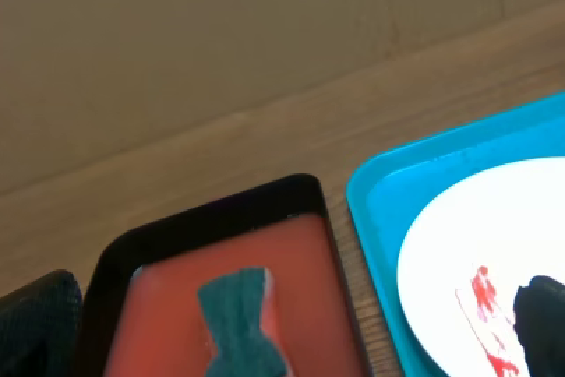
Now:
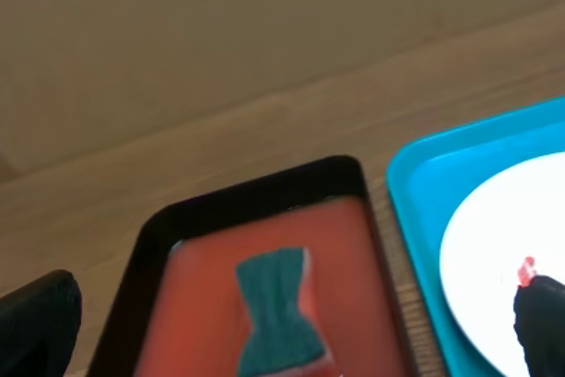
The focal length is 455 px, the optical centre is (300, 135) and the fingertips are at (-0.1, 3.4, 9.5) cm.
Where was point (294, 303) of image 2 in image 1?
[256, 324]
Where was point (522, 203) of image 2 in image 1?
[474, 214]
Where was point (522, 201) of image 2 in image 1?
[474, 212]
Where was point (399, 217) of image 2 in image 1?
[358, 233]
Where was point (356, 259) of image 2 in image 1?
[317, 276]
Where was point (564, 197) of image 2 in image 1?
[513, 206]
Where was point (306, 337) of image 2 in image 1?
[268, 358]
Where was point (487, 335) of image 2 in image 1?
[443, 349]
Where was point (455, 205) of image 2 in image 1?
[411, 219]
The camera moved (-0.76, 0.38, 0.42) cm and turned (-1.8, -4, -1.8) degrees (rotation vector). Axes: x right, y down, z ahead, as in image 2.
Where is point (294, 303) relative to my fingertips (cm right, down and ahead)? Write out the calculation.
Same point in image 1: (256, 324)
Lens distortion: small, but the shift is too small to rely on once the turn is undone
Estimated depth ~ 27.8 cm
Right of the camera = (x - centre x) * depth / focal length = (294 - 300) * 27.8 / 455 = -0.4 cm
Down from the camera = (y - centre y) * depth / focal length = (303 - 135) * 27.8 / 455 = 10.3 cm
Offset = (right, down, depth) - fingertips = (-0.4, 10.3, 27.8) - (-0.1, 3.4, 9.5) = (-0.3, 6.9, 18.3) cm
Between the fingers? no
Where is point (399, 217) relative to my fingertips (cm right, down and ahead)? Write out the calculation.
Same point in image 1: (358, 233)
Lens distortion: small
Corrected for the turn = (358, 233) rotated by (1.8, 4, 1.8) degrees = (387, 221)
Shift in x = 387 - 399 = -12 px
Pixels from centre = 387 - 300 = 87 px
Depth = (focal length * move right - pixels from centre * move ahead) / shift = (455 * (-0.76) - 87 * 0.42) / (-12) = (-345.8 - 36.54) / (-12) = -382.34 / (-12) = 31.9 cm
Right of the camera = (x - centre x) * depth / focal length = (399 - 300) * 31.9 / 455 = 6.9 cm
Down from the camera = (y - centre y) * depth / focal length = (217 - 135) * 31.9 / 455 = 5.7 cm
Offset = (right, down, depth) - fingertips = (6.9, 5.7, 31.9) - (-0.1, 3.4, 9.5) = (7.0, 2.3, 22.4) cm
Between the fingers? no
